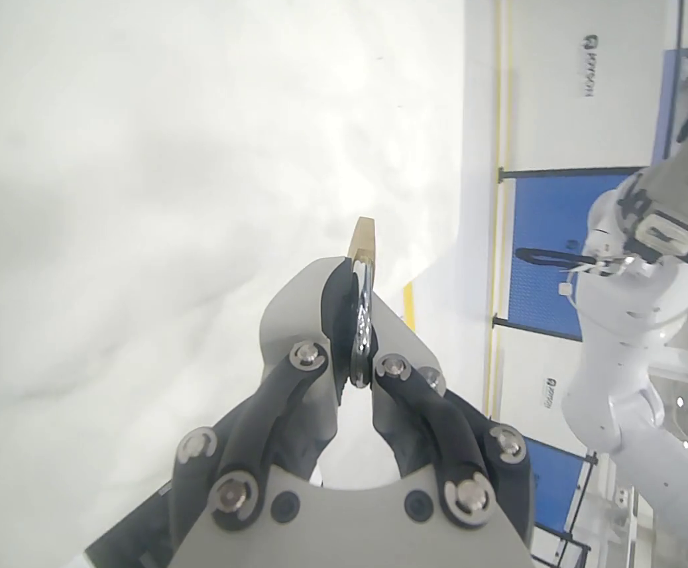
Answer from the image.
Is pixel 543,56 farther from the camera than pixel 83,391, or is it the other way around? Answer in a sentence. Pixel 543,56 is farther.
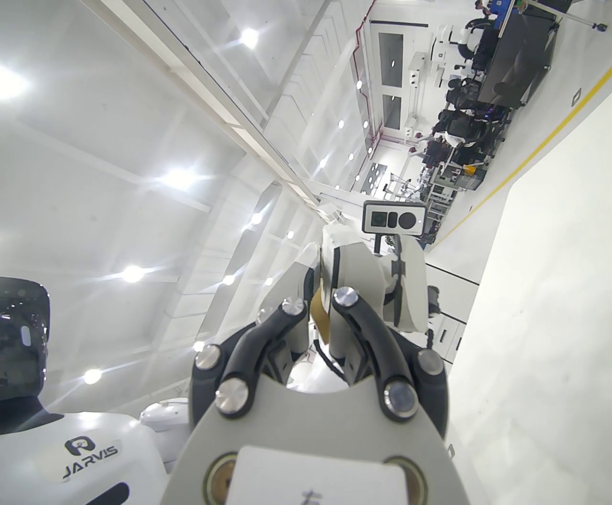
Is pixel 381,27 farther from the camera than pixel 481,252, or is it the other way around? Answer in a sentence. Pixel 381,27 is farther.
